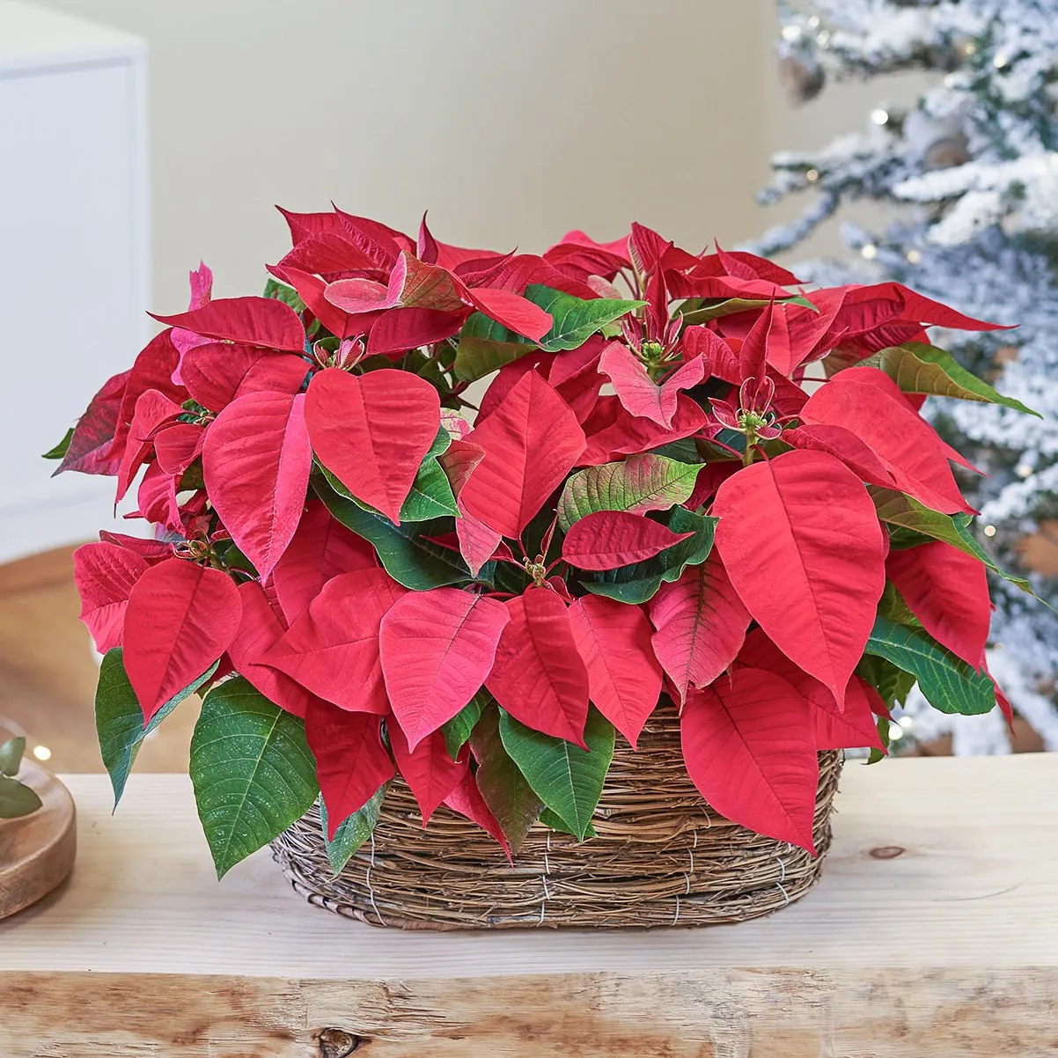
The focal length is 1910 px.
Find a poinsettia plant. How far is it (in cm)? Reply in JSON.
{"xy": [524, 527], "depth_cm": 97.6}
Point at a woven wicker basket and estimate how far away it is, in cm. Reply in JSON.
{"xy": [564, 872], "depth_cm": 104.5}
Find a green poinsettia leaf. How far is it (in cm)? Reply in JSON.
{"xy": [249, 771], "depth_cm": 95.7}
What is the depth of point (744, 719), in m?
0.979
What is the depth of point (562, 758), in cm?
96.5
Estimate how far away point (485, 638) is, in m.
0.939
